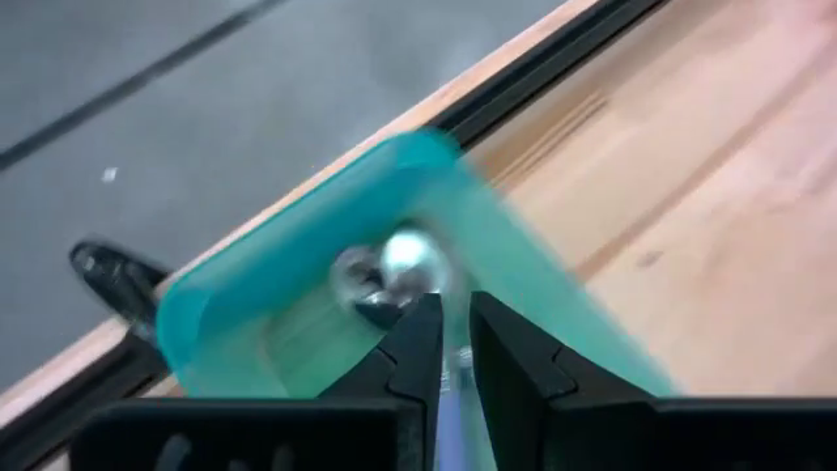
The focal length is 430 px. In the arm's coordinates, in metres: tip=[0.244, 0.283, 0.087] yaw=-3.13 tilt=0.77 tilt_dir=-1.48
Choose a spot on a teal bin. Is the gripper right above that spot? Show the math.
Teal bin: pixel (259, 335)
Where the gripper would land: (461, 365)
Error right in the picture ≈ -0.098 m
Error up in the picture ≈ 0.015 m
Picture right, in the arm's axes = (cos(yaw), sin(yaw)) = (cos(-3.13), sin(-3.13)) = (-1.000, -0.012)
Picture up, in the arm's axes = (-sin(yaw), cos(yaw)) = (0.012, -1.000)
Move = error right × picture right + error up × picture up = -0.098 × (-1.000, -0.012) + 0.015 × (0.012, -1.000) = (0.098, -0.014) m
Target = tip + move = (0.244, 0.283) + (0.098, -0.014) = (0.342, 0.269) m
Length of the move = √(0.098² + (-0.014)²) = 0.099 m
Lined up (within 0.02 m)? 0.099 ≥ 0.02, so no
